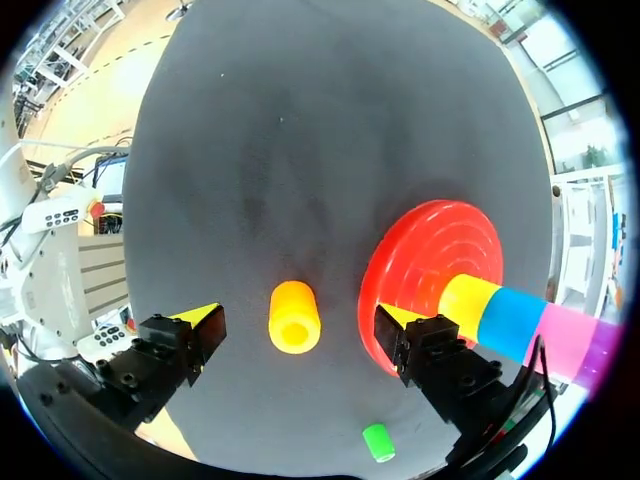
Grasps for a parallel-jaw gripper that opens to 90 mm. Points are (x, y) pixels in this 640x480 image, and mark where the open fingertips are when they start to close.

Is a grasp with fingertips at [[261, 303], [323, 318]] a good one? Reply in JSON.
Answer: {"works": true}

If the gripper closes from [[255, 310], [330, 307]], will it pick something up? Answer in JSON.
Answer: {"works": true}

